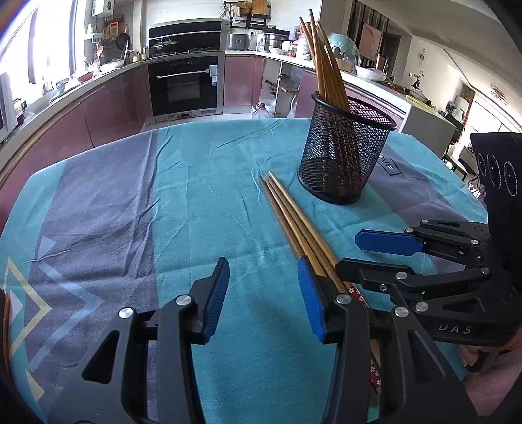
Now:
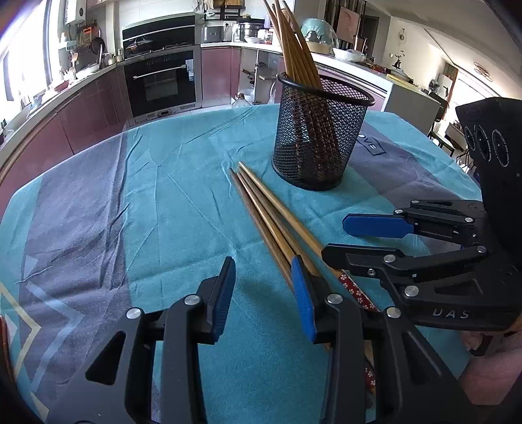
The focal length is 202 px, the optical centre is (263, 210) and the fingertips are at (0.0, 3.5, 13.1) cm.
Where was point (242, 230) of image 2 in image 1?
[270, 234]
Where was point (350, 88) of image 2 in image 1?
[375, 111]
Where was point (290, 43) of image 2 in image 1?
[323, 63]
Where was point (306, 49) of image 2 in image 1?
[337, 70]
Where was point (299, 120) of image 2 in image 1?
[327, 138]
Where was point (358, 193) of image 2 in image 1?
[374, 209]
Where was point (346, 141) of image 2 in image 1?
[368, 161]
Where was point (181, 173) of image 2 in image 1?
[212, 175]
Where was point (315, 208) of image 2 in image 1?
[336, 220]
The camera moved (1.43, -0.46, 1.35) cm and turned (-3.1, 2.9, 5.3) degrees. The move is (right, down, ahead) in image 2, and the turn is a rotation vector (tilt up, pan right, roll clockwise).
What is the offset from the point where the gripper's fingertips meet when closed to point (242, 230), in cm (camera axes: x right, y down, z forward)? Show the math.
Match in image 1: (270, 234)
Lens distortion: small
With the camera's turn undone = (270, 234) rotated by (3.1, -2.9, -5.3) degrees = (261, 223)
Shift in x = 261 - 242 = 19 px
Pixels from centre = 261 - 263 = -2 px
Depth = (focal length × move right - pixels from centre × move ahead) / shift = (202 × 1.43 - (-2) × 1.35) / 19 = (288.86 - (-2.7)) / 19 = 291.56 / 19 = 15.3 cm
Right of the camera = (x - centre x) × depth / focal length = (242 - 263) × 15.3 / 202 = -1.6 cm
Down from the camera = (y - centre y) × depth / focal length = (230 - 210) × 15.3 / 202 = 1.5 cm
Offset = (right, down, depth) - fingertips = (-1.6, 1.5, 15.3) - (0.0, 3.5, 13.1) = (-1.6, -2.0, 2.2) cm
Between the fingers? no
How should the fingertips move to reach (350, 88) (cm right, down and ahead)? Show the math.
Match in image 1: (375, 111)
Lens distortion: too large to triangulate
Depth ≈ 16.4 cm
Right of the camera ≈ 9.0 cm
Down from the camera ≈ -12.5 cm
Offset = (right, down, depth) - fingertips = (9.0, -12.5, 16.4) - (0.0, 3.5, 13.1) = (9.0, -16.0, 3.3) cm
Between the fingers? no
